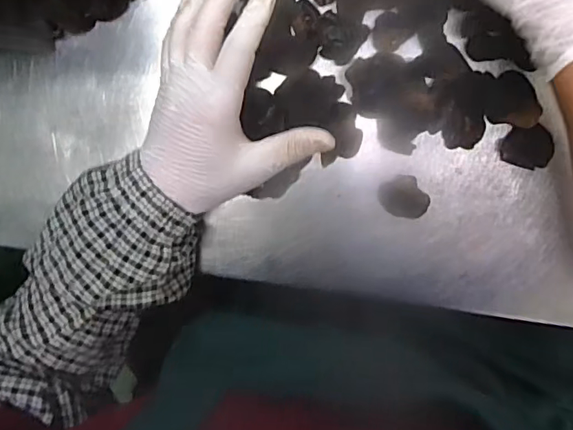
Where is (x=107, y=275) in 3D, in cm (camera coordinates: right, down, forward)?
(-10.5, 3.3, 30.7)

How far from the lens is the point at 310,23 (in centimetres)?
32.3

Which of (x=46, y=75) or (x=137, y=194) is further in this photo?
(x=46, y=75)

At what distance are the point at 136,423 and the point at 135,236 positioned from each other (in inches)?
3.95

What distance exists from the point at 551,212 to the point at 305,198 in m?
0.173

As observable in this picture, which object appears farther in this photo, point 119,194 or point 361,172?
point 361,172

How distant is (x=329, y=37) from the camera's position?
315 mm

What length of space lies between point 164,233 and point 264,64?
0.134m

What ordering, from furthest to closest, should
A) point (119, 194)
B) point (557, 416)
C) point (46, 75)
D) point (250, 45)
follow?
1. point (557, 416)
2. point (46, 75)
3. point (119, 194)
4. point (250, 45)

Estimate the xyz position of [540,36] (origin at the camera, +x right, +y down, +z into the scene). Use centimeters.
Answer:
(13.0, -9.2, 25.6)

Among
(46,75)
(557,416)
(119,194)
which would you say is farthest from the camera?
(557,416)

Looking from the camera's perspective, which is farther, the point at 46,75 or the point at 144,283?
the point at 46,75

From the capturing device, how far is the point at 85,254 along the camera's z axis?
1.015ft

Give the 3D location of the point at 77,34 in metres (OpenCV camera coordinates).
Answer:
(-0.144, -0.125, 0.343)

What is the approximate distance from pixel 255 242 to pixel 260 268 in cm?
2.0

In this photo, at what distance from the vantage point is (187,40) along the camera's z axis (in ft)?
0.956

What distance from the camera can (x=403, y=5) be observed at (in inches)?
13.23

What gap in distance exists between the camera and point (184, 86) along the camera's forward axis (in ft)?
0.958

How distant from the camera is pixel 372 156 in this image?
0.360 meters

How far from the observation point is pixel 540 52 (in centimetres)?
25.9

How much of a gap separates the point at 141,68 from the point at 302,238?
6.54 inches

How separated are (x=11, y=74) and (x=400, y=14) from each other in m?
0.270

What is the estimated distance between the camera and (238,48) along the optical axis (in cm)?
27.9
